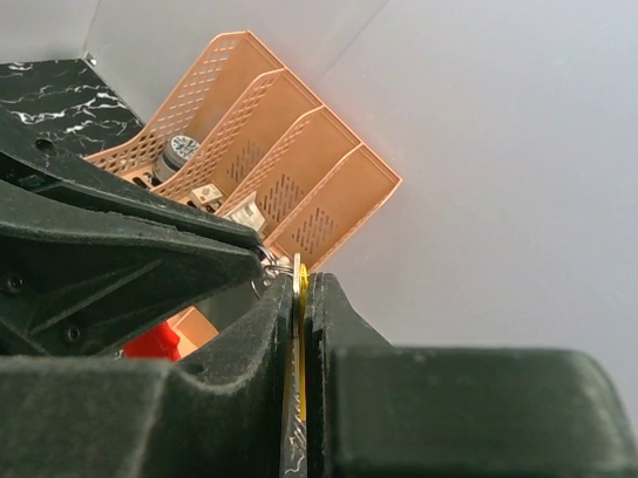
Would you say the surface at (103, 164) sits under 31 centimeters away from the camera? Nope.
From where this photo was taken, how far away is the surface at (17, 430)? Its depth is about 3.2 centimeters.
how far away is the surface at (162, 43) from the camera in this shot It's about 80.0 centimeters away.
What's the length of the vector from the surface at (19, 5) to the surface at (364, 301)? Looks like 72.9 centimeters.
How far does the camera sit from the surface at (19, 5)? Close to 71.0 centimeters.
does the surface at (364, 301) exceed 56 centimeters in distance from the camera Yep.
